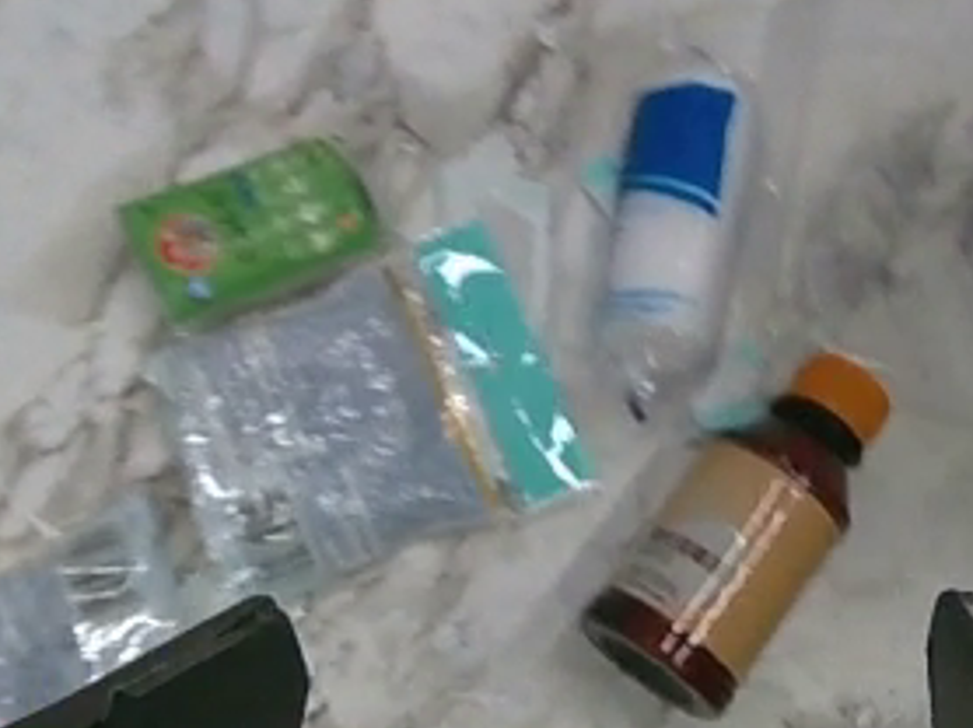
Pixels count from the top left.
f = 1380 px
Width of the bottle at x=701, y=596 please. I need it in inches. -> 1.6
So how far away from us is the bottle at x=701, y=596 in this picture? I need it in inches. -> 13.2
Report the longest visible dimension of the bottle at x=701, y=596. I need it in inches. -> 4.0
